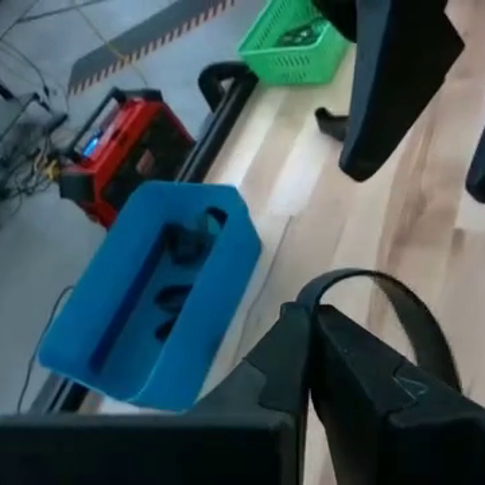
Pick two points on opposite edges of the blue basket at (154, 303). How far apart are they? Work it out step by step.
Physical size ≈ 13.7 cm
Opposite edges: (93, 257), (231, 320)
Size in the image = √((231 − 93)² + (320 − 257)²) = 152 px
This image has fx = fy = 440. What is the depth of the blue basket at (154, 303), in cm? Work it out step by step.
Distance = focal length × physical size ÷ size in the image = 440 × 13.7 ÷ 152 = 39.7 cm
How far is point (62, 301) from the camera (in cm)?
181.9
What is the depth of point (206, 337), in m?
0.342
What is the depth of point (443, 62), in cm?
15.9
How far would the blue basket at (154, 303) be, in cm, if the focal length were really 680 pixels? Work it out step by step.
Distance = focal length × physical size ÷ size in the image = 680 × 13.7 ÷ 152 = 61.3 cm
